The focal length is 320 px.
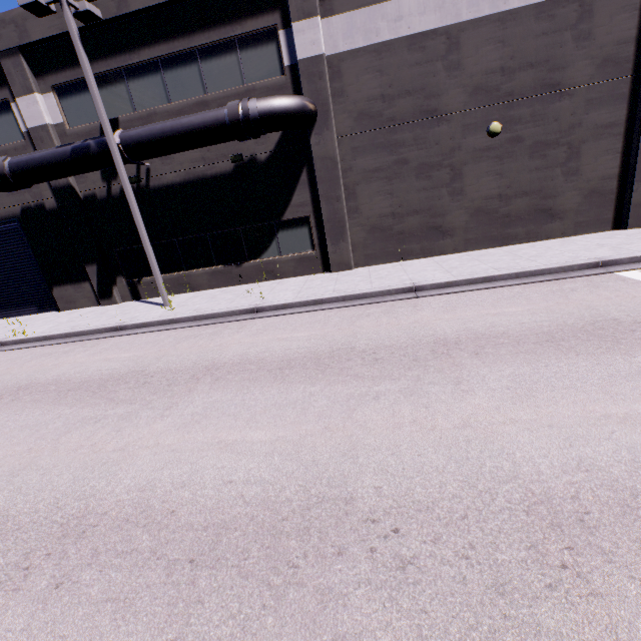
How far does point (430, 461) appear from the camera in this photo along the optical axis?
3.69 meters

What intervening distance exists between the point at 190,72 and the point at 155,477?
1374 centimetres

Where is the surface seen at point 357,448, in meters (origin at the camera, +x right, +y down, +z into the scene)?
(0.47, 1.63, 4.08)

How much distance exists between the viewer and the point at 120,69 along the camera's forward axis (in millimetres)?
11938

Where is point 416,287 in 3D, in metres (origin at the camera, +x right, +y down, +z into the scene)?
(2.86, -0.97, 9.59)

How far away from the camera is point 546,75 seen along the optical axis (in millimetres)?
10648

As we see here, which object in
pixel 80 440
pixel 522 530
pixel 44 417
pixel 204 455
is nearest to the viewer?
pixel 522 530

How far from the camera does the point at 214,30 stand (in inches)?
439

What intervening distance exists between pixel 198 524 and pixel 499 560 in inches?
114

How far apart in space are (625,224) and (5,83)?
79.1 feet

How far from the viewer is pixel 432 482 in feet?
11.2

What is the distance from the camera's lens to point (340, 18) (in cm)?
1068

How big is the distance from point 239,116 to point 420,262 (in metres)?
8.15

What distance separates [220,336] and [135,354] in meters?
2.35

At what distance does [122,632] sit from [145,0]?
53.3ft

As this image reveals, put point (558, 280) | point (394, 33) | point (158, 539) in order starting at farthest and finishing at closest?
point (394, 33)
point (558, 280)
point (158, 539)

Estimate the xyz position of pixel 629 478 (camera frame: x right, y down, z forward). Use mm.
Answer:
(2986, 1525, 3098)

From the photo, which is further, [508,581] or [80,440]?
[80,440]

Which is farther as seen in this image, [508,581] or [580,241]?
[580,241]

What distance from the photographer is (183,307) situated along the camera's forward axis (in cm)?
1198

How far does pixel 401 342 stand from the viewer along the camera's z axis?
6758 millimetres

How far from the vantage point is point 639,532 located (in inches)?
104
